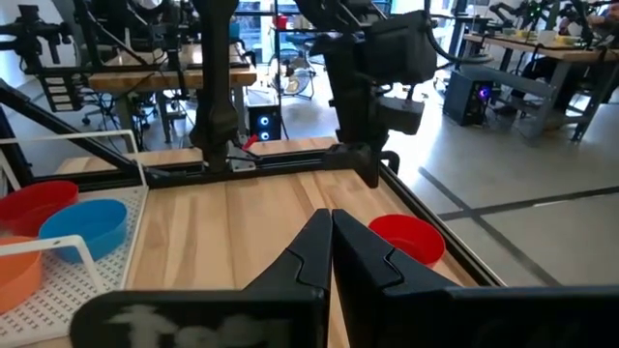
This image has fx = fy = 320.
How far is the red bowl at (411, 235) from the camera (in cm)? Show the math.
Real size: about 10.8 cm
Edge pixels: (383, 216), (442, 255)
Size in pixels = sqrt((442 - 383)^2 + (255 - 216)^2) = 71 px
Depth = focal length * real size / size in pixels = 320 * 10.8 / 71 = 48.7 cm
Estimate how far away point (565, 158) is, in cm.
284.1
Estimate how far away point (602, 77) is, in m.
2.883
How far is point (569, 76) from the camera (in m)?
2.898
